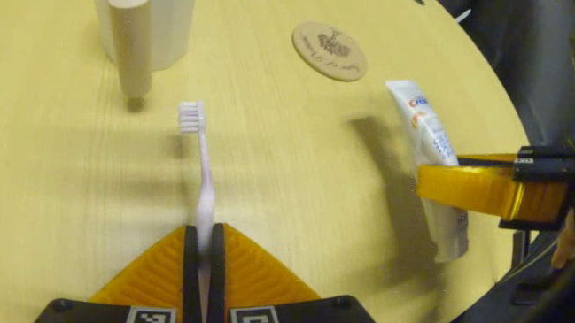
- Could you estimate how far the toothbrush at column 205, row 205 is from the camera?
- The depth is 143mm.
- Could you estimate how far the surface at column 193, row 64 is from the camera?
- The depth is 214mm.
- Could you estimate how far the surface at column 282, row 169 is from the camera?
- The depth is 211mm.
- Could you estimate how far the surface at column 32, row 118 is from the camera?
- The depth is 144mm.
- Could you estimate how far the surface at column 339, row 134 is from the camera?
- The depth is 245mm.
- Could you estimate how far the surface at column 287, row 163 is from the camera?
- The depth is 214mm.
